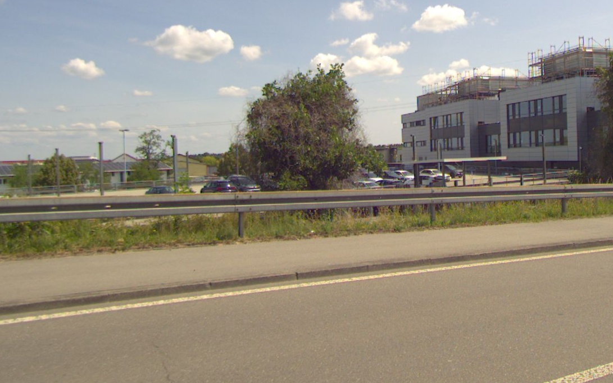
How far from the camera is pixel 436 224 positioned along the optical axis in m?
10.6

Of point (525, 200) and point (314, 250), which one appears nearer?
point (314, 250)

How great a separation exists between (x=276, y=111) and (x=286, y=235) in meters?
4.24

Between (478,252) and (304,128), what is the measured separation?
5.81 metres

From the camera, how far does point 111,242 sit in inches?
331

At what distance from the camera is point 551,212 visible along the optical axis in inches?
486

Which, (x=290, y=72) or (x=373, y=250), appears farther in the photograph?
(x=290, y=72)

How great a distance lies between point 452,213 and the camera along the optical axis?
38.2 ft

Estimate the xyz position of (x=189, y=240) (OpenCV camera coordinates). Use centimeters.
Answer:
(-176, 70, 884)

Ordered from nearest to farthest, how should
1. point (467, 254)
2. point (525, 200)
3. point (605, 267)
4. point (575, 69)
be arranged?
point (605, 267) → point (467, 254) → point (525, 200) → point (575, 69)

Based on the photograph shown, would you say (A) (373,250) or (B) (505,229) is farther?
(B) (505,229)

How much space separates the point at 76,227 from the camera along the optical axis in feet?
29.4

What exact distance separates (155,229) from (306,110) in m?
4.96

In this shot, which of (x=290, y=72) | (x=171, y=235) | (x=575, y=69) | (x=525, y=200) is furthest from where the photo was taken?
(x=575, y=69)

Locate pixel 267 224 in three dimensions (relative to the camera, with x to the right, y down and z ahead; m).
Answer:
(-0.67, 0.56, 10.11)

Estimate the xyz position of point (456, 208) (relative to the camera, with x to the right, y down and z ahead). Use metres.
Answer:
(3.28, 0.36, 11.82)

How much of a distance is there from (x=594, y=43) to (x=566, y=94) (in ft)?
36.0

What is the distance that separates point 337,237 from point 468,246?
86.1 inches

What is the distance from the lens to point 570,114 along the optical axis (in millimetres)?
68622

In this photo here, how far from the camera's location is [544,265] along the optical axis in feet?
23.5

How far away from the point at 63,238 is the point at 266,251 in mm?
2959

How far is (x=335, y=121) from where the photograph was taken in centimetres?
1352

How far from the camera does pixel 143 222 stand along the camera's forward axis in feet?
31.0
